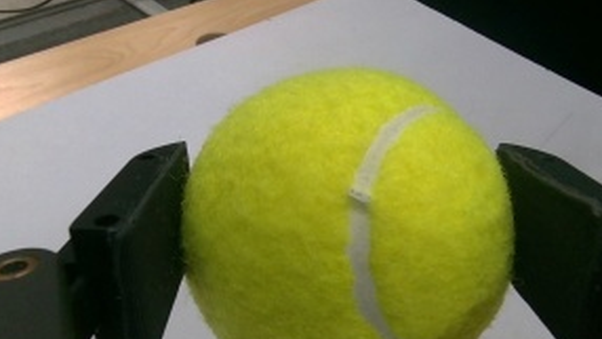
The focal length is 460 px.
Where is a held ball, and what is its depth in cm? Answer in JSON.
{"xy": [346, 228], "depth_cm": 7.6}
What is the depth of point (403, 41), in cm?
50.6
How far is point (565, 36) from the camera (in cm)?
76.0
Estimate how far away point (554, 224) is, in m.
0.09
